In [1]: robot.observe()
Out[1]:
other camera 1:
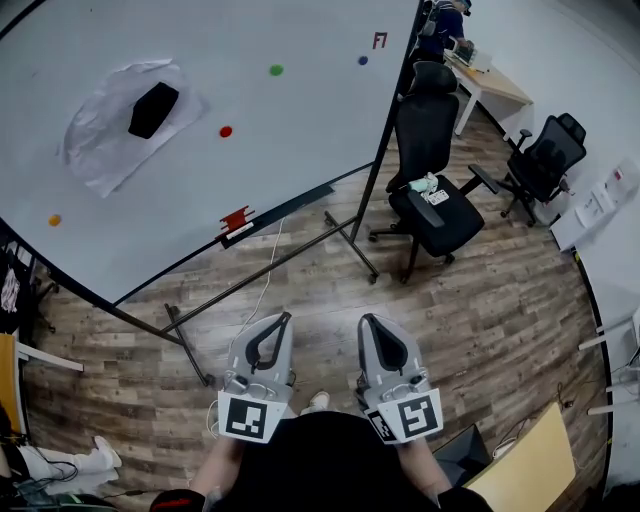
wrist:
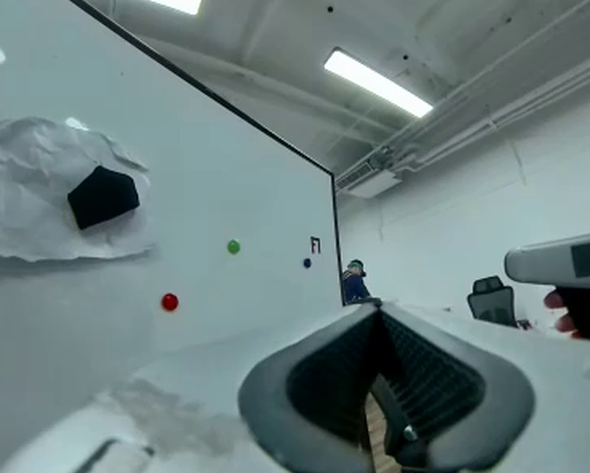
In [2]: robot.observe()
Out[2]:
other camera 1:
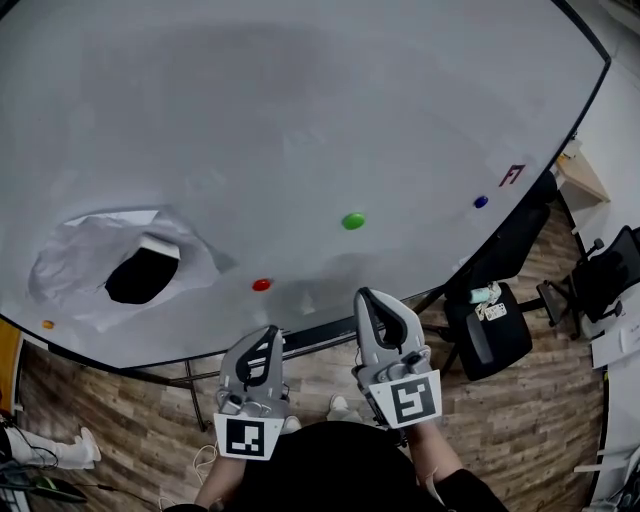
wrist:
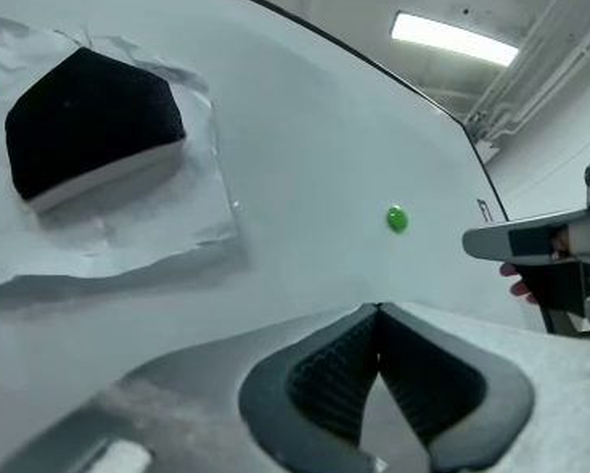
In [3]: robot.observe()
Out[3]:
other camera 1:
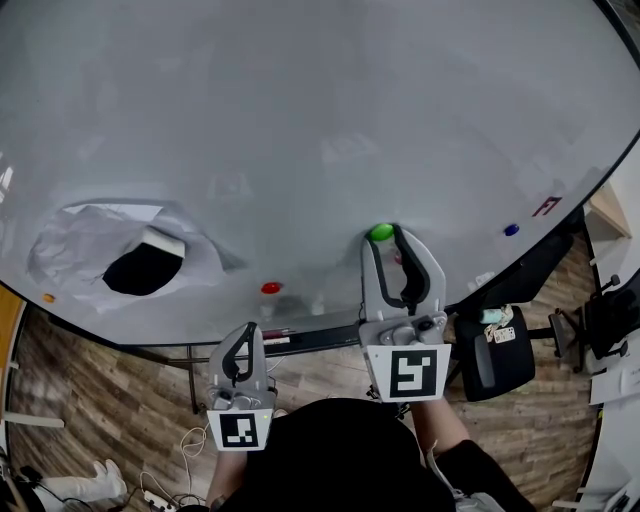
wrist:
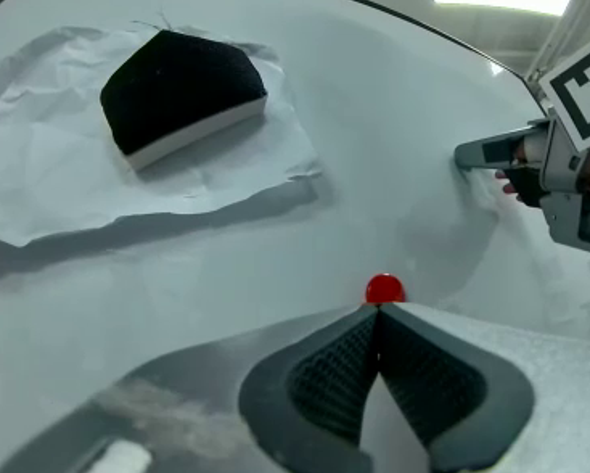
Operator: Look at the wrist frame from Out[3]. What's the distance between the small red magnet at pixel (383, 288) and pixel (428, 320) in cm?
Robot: 8
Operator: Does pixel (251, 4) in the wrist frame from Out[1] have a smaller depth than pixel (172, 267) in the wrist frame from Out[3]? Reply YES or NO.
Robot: NO
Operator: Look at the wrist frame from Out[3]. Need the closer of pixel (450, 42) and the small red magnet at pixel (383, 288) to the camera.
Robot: small red magnet at pixel (383, 288)
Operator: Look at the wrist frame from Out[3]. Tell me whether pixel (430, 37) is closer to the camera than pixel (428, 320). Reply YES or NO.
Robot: NO
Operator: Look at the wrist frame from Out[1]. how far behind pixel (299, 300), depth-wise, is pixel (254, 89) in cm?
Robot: 195
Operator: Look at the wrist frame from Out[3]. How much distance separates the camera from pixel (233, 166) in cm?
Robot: 17
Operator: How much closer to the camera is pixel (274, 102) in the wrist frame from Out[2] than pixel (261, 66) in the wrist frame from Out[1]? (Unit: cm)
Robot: 228
